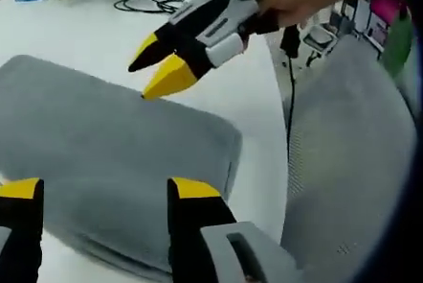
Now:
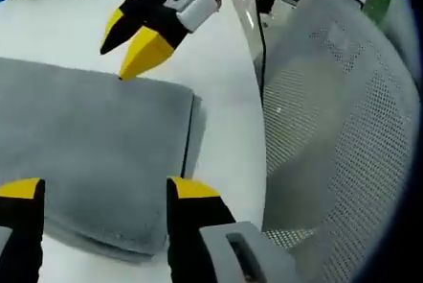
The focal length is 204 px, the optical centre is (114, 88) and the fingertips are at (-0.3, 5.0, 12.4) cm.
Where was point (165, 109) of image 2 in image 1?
[187, 134]
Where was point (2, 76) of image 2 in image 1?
[33, 76]
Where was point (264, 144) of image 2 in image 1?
[286, 178]
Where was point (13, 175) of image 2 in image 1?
[25, 176]
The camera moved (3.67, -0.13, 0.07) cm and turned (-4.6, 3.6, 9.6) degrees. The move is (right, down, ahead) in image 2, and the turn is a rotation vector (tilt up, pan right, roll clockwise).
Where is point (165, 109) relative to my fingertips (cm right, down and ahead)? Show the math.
Same point in image 1: (187, 134)
Lens distortion: too large to triangulate
Depth by eye ≈ 20.8 cm
Right of the camera = (x − centre x) × depth / focal length = (165 − 114) × 20.8 / 204 = 5.2 cm
Down from the camera = (y − centre y) × depth / focal length = (109 − 88) × 20.8 / 204 = 2.1 cm
From the fingertips = (right, down, depth) − fingertips = (5.2, 2.1, 20.8) − (-0.3, 5.0, 12.4) = (5.5, -2.9, 8.4) cm
Between the fingers? no
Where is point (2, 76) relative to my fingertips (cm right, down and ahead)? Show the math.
Same point in image 1: (33, 76)
Lens distortion: too large to triangulate
Depth by eye ≈ 29.5 cm
Right of the camera ≈ -18.2 cm
Down from the camera ≈ -2.0 cm
From the fingertips = (right, down, depth) − fingertips = (-18.2, -2.0, 29.5) − (-0.3, 5.0, 12.4) = (-17.9, -7.0, 17.1) cm
Between the fingers? no
